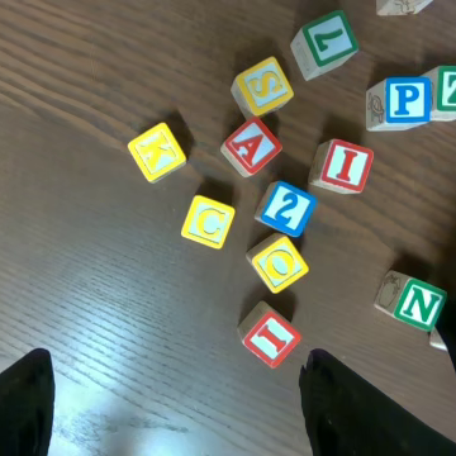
**Question:** How far would my fingertips travel in a straight line to get to the blue-lettered cube @ (288, 204), in millimetres?
**Answer:** 203 millimetres

**Question:** Fingertips to the yellow block @ (155, 150), what's the distance, in millimetres?
**Answer:** 200 millimetres

